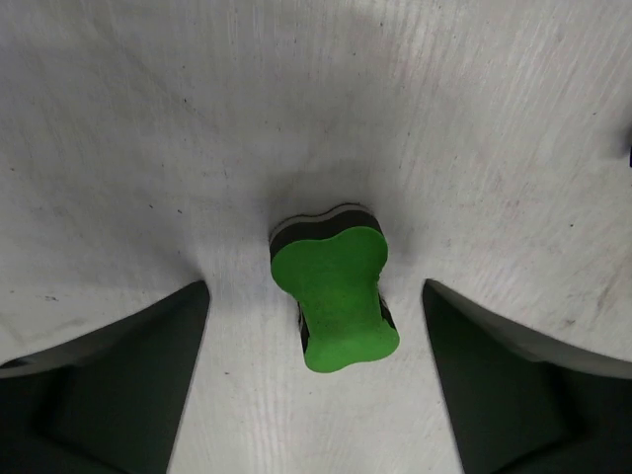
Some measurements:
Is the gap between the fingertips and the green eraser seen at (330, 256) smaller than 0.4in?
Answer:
nope
